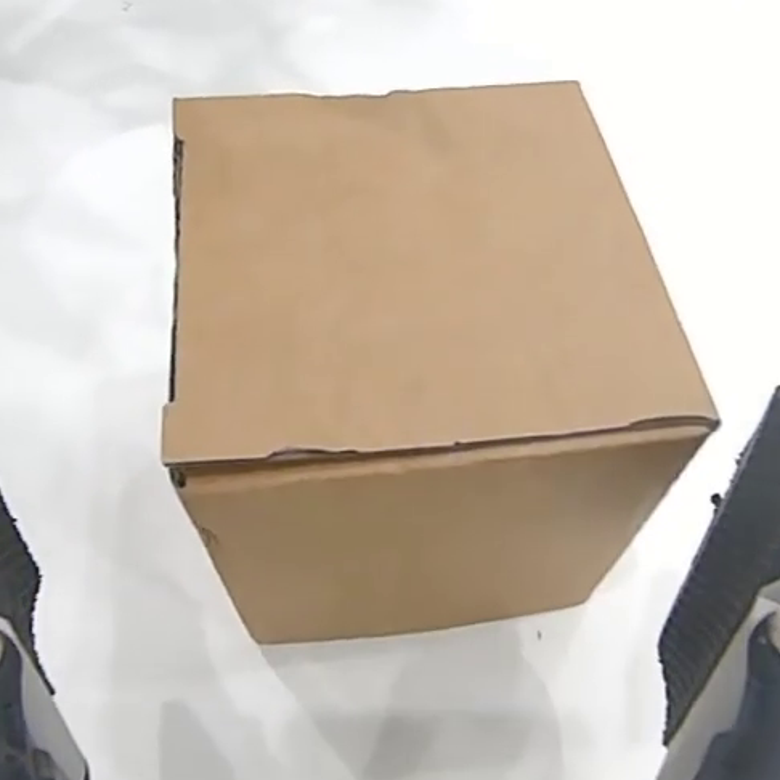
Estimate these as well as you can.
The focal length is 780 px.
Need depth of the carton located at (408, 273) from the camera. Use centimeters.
12.7 centimeters.
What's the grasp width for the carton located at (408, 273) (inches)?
3.1 inches.
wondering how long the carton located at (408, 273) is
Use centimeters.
11.5 centimeters.
